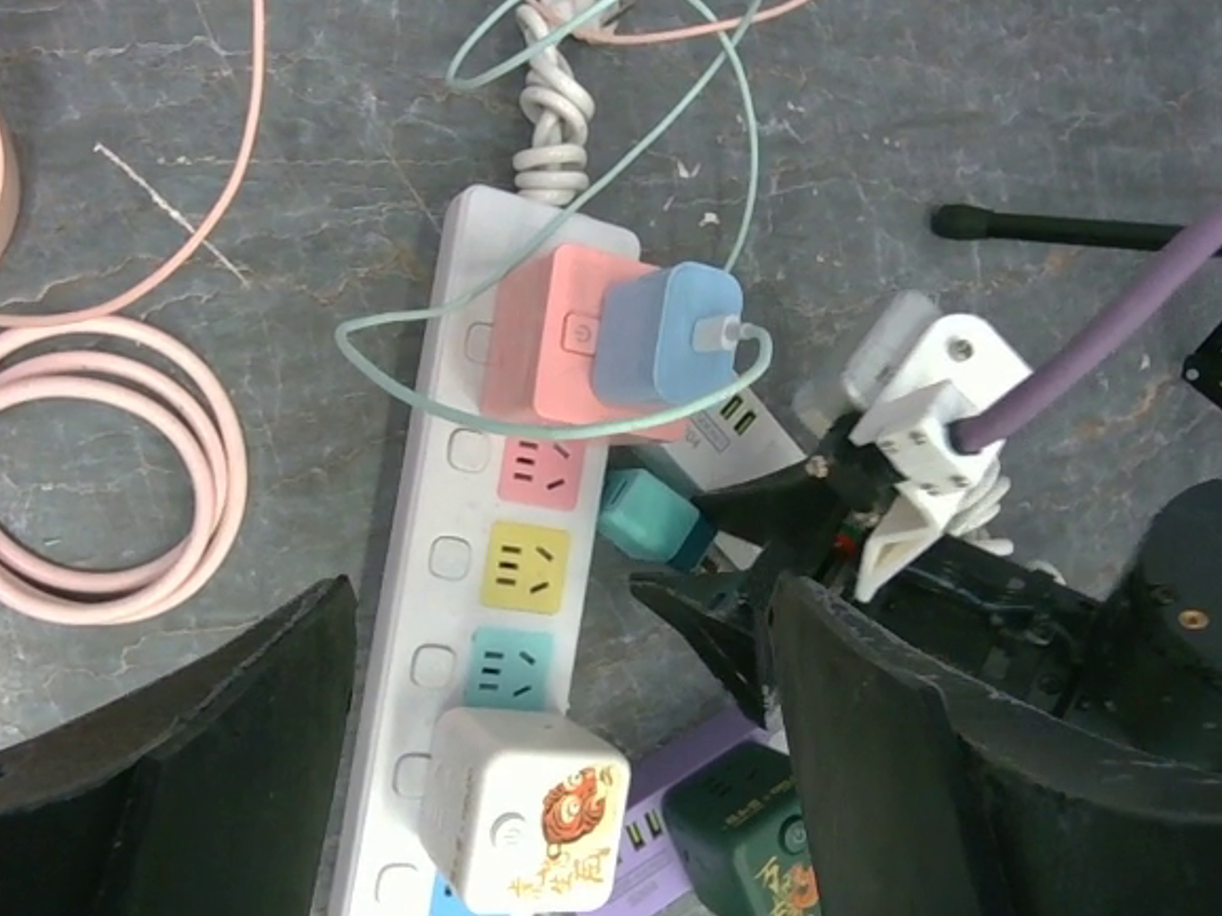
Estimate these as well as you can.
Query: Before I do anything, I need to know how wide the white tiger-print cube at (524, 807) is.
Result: 7.2 centimeters
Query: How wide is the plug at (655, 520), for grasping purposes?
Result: 3.4 centimeters
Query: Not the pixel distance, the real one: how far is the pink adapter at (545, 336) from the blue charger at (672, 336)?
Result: 5.1 centimeters
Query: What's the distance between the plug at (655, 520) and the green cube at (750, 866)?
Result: 13.7 centimeters
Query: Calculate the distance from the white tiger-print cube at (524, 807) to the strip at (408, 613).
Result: 8.6 centimeters
